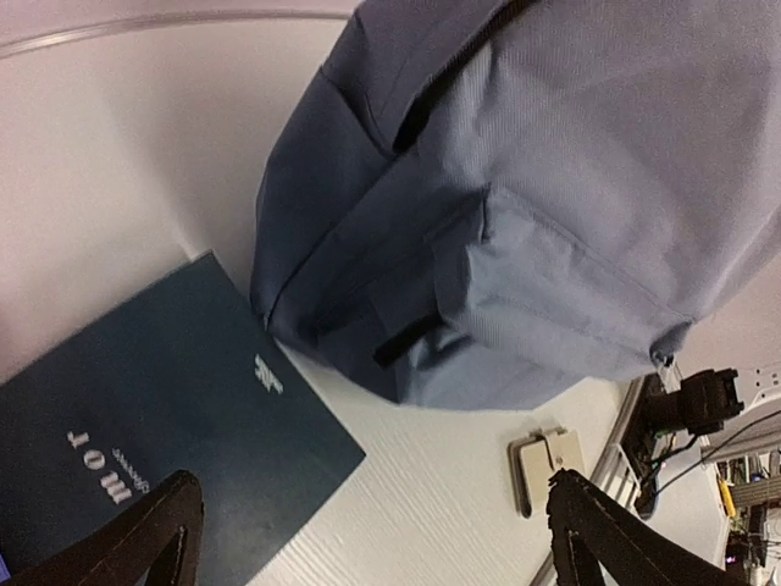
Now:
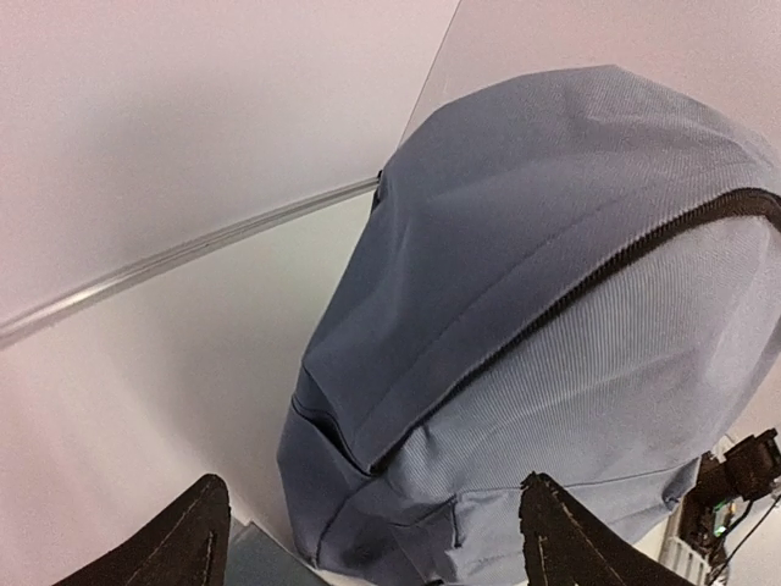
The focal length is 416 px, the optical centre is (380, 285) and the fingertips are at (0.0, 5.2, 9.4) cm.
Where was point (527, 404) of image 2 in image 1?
[607, 60]
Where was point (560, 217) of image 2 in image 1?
out of view
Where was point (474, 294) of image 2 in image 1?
out of view
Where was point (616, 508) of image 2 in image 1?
[615, 328]
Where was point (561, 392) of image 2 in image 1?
[641, 54]
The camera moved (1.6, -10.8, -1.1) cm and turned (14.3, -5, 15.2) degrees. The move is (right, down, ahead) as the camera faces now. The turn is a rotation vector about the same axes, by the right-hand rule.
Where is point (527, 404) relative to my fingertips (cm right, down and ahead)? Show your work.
Match in image 1: (607, 60)
Lens distortion: too large to triangulate
Depth by eye: about 13.5 cm
Right of the camera: about 5.2 cm
Down from the camera: about 4.2 cm
Offset = (right, down, depth) - fingertips = (5.2, 4.2, 13.5) - (0.0, 5.2, 9.4) = (5.2, -1.0, 4.1) cm
Between the fingers? no
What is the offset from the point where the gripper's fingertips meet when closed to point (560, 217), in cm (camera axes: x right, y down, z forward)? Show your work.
Match in image 1: out of view, so can't triangulate
Depth by eye: about 11.6 cm
Right of the camera: about 5.4 cm
Down from the camera: about -2.0 cm
Offset = (right, down, depth) - fingertips = (5.4, -2.0, 11.6) - (0.0, 5.2, 9.4) = (5.4, -7.2, 2.2) cm
Between the fingers? no
